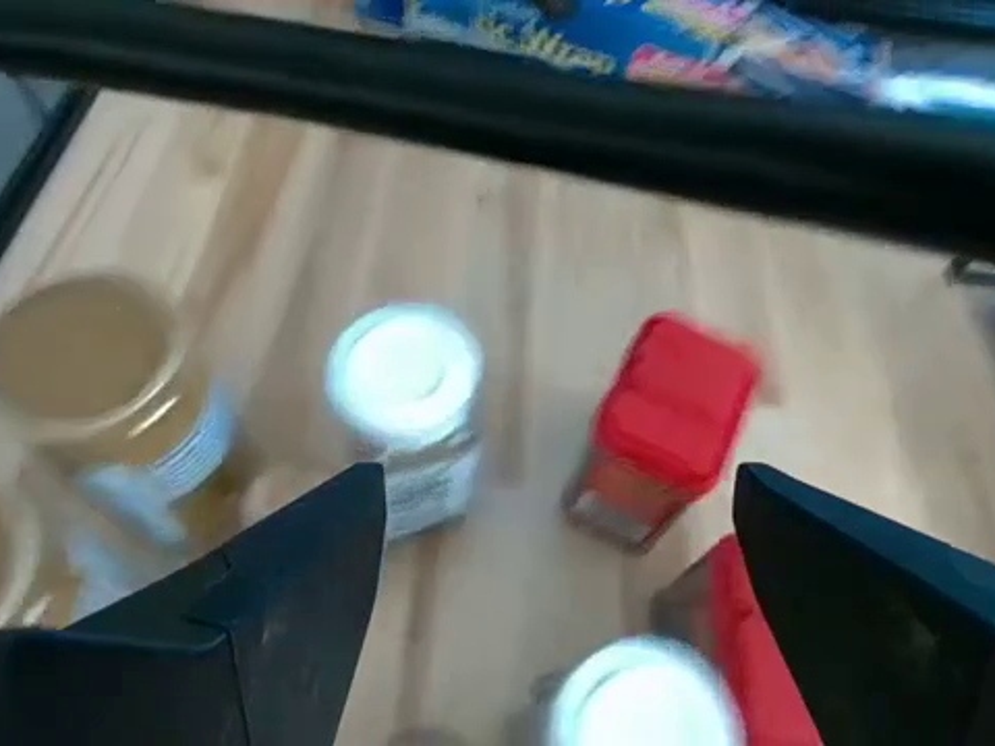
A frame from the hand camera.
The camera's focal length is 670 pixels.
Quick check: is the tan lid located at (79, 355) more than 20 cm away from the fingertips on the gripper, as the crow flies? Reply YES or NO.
NO
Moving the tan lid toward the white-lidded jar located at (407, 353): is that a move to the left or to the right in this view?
Right
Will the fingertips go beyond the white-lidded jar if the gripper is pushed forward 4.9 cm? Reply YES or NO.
NO
